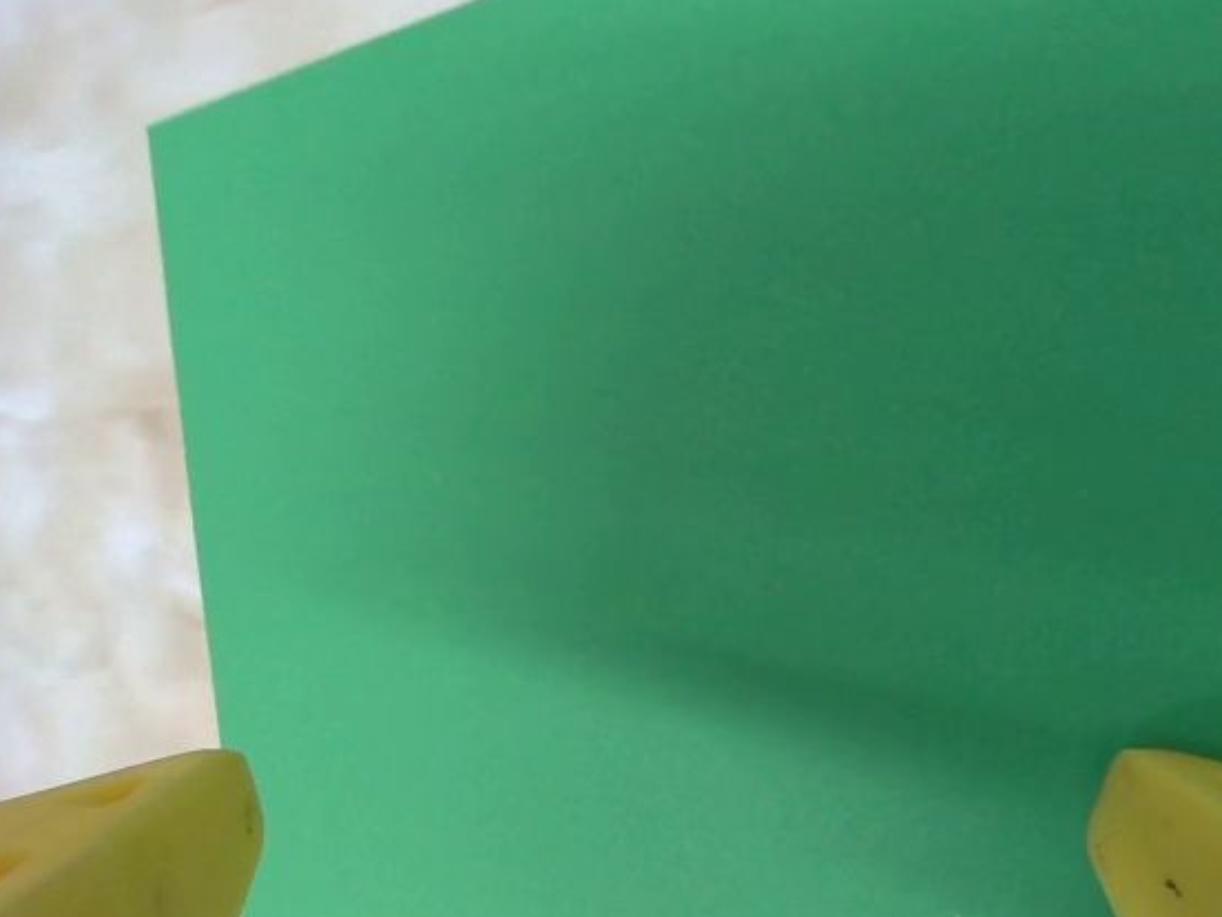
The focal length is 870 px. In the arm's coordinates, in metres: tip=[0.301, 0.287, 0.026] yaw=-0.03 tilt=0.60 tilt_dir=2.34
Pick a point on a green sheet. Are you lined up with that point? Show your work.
Green sheet: at (780, 377)
Where the gripper would land, going straight down: (747, 737)
Gap right in the picture ≈ 0.005 m
Gap up in the picture ≈ 0.045 m
Picture right, in the arm's axes = (cos(yaw), sin(yaw)) = (cos(-0.03), sin(-0.03)) = (1.000, -0.030)
Picture up, in the arm's axes = (-sin(yaw), cos(yaw)) = (0.030, 1.000)
Move = gap right × picture right + gap up × picture up = 0.005 × (1.000, -0.030) + 0.045 × (0.030, 1.000) = (0.006, 0.045) m
Target = tip + move = (0.301, 0.287) + (0.006, 0.045) = (0.307, 0.332) m
Length of the move = √(0.006² + 0.045²) = 0.045 m
Lined up (within 0.02 m)? 0.045 ≥ 0.02, so no
